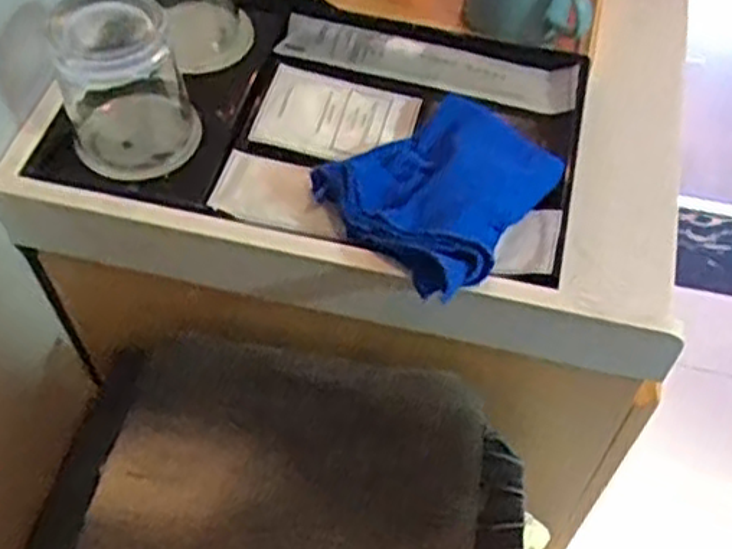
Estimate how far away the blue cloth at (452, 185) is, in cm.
52.0
